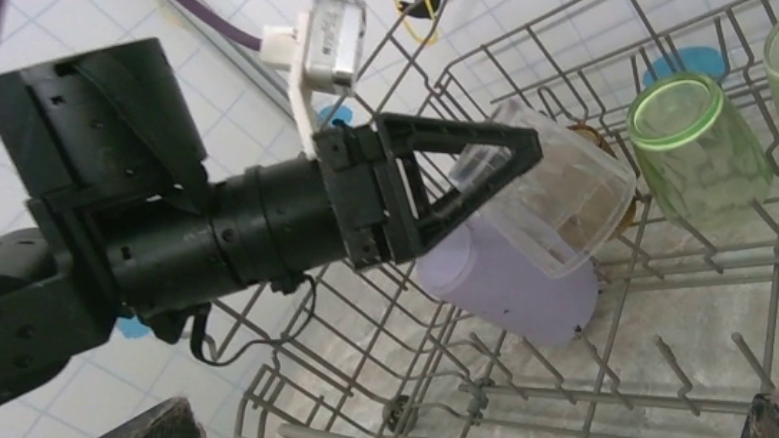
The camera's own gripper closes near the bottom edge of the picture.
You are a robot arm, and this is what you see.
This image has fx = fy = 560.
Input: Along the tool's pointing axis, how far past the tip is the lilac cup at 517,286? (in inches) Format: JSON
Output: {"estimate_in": 10.4}
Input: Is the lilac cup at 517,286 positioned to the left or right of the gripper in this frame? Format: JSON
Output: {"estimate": "right"}
